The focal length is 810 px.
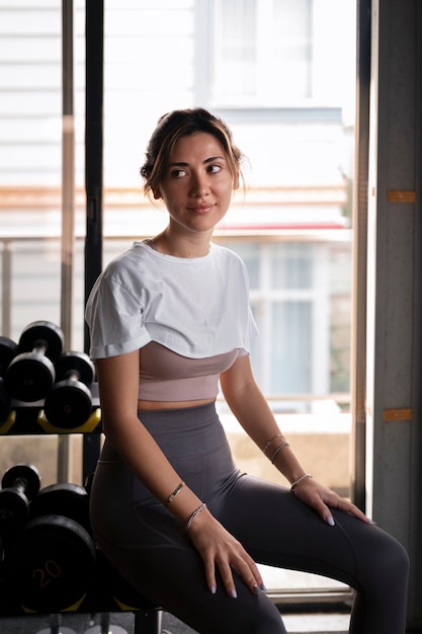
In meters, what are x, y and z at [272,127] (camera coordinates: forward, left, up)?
(2.55, -0.19, 0.60)

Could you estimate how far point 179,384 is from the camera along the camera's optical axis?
4.88 feet

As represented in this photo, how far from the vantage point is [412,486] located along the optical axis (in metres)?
2.35

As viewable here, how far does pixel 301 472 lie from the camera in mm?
1526

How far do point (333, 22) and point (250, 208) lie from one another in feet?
2.04

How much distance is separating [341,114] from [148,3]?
0.68m

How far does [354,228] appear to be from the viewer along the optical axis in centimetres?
240

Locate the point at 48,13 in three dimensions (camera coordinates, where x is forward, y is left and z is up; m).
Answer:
(2.39, 0.48, 0.89)

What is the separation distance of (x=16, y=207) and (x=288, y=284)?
0.93 m

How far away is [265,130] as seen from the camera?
8.38 feet

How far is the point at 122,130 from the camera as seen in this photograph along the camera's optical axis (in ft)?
8.12

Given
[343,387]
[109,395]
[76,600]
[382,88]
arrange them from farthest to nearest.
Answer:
[343,387] → [382,88] → [76,600] → [109,395]

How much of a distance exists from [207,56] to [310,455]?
135 centimetres

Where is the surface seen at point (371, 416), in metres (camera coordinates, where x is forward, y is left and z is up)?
(2.33, -0.46, -0.29)

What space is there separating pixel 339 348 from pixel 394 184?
67 cm

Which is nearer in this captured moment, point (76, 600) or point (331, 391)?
point (76, 600)

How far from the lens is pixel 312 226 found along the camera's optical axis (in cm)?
268

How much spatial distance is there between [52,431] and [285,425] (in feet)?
3.65

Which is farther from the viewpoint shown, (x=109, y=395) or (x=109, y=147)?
(x=109, y=147)

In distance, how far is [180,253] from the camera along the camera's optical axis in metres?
1.52

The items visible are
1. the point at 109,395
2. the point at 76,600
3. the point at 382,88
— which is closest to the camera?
the point at 109,395

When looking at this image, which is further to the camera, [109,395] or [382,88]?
[382,88]

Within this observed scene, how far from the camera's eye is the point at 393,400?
7.63 ft
